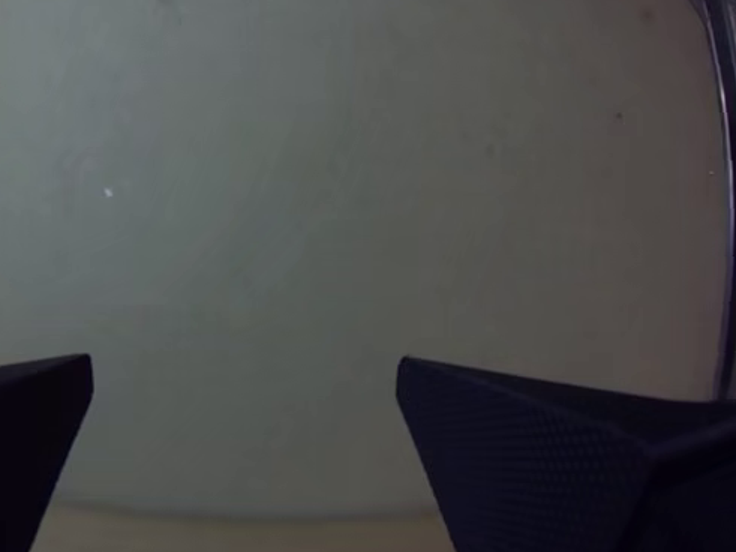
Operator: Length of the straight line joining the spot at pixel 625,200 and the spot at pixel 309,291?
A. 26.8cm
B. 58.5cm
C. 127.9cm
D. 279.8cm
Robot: B
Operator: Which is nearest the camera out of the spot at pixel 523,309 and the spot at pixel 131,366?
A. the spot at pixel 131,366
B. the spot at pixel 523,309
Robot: A
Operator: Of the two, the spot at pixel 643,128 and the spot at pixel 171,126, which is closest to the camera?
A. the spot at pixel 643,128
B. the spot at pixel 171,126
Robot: B
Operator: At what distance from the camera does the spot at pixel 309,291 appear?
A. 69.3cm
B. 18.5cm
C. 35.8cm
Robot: A
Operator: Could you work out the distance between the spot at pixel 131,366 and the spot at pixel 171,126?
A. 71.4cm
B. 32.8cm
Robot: B
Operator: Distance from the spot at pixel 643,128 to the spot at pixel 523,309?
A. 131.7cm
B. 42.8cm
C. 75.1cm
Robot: B
